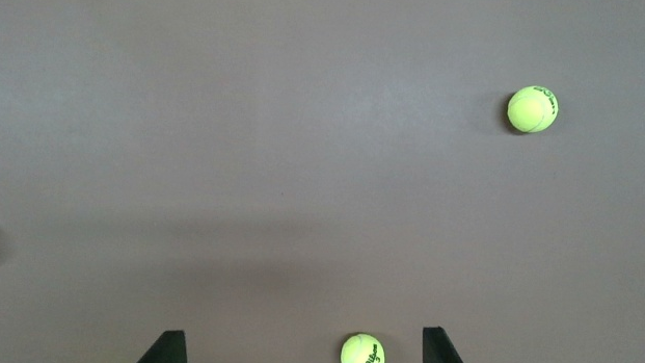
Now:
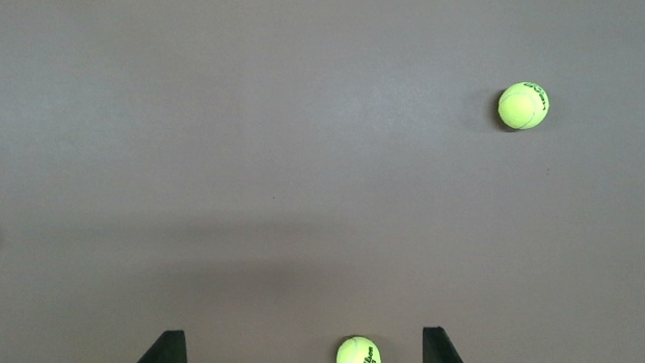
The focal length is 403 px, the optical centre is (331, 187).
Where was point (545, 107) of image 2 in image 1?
[554, 111]
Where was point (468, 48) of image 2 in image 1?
[479, 51]
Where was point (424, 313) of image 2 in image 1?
[428, 312]
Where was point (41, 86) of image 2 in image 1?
[54, 78]
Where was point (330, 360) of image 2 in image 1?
[335, 357]
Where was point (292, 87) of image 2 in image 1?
[304, 85]
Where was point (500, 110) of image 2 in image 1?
[509, 113]
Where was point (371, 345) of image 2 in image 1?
[375, 343]
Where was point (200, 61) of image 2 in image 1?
[214, 57]
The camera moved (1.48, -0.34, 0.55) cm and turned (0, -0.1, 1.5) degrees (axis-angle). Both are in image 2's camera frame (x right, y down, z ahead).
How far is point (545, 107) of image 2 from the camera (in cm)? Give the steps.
Match in image 1: (554, 111)
Lens distortion: small
Without the rotation = (554, 111) rotated by (0, 0.1, -1.5) degrees = (553, 105)
Parallax in x = 553 - 545 = 8 px, too small to triangulate
Estimated depth ≈ 56.5 cm
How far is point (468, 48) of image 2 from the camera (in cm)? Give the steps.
Match in image 1: (479, 51)
Lens distortion: small
Without the rotation = (479, 51) rotated by (0, 0.1, -1.5) degrees = (476, 47)
Parallax in x = 476 - 468 = 8 px, too small to triangulate
Estimated depth ≈ 61.0 cm
